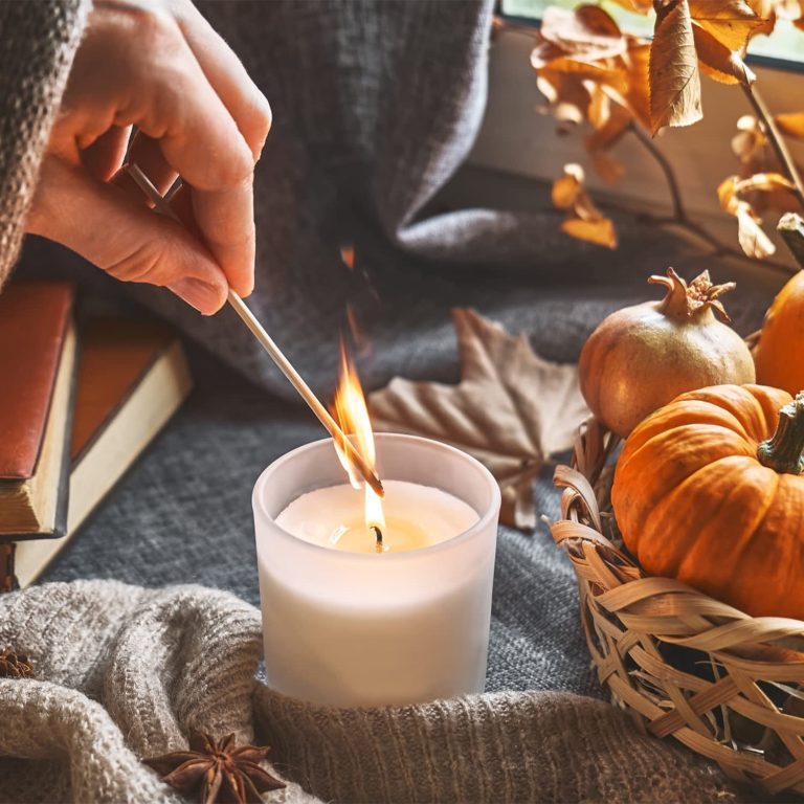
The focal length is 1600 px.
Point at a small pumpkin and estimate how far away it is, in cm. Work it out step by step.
Position in the image: (720, 496)
Endpoints: (693, 392), (750, 613)
Size in pixels = sqrt((750 - 693)^2 + (613 - 392)^2) = 228 px
Real size: about 6.8 cm
Distance from the camera = focal length * real size / size in pixels = 1600 * 6.8 / 228 = 47.7 cm
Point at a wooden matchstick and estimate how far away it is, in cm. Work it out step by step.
Position in the image: (274, 350)
Endpoints: (130, 164), (384, 494)
Size in pixels = sqrt((384 - 130)^2 + (494 - 164)^2) = 416 px
Real size: about 12.8 cm
Distance from the camera = focal length * real size / size in pixels = 1600 * 12.8 / 416 = 49.2 cm
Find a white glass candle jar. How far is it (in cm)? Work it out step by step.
Position in the image: (376, 593)
Endpoints: (349, 706), (411, 436)
Size in pixels = sqrt((411 - 349)^2 + (706 - 436)^2) = 277 px
Real size: about 8.4 cm
Distance from the camera = focal length * real size / size in pixels = 1600 * 8.4 / 277 = 48.5 cm
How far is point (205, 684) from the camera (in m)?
0.495
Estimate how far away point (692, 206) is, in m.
0.768
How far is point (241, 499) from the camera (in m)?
0.647
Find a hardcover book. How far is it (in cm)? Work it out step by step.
Position in the image: (113, 417)
Endpoints: (23, 586), (157, 322)
Size in pixels = sqrt((157 - 23)^2 + (586 - 322)^2) = 296 px
Real size: about 12.2 cm
Distance from the camera = focal length * real size / size in pixels = 1600 * 12.2 / 296 = 65.9 cm
